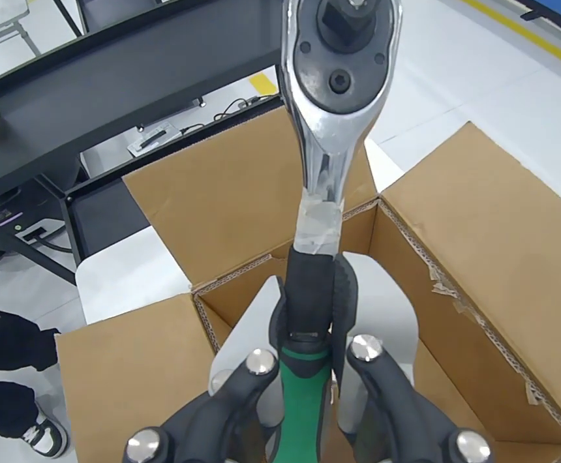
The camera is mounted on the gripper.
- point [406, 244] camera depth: 0.325 meters
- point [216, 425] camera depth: 0.066 meters
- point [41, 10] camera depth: 2.621 meters
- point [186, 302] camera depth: 0.312 meters
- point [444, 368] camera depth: 0.360 meters
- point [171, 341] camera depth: 0.288 meters
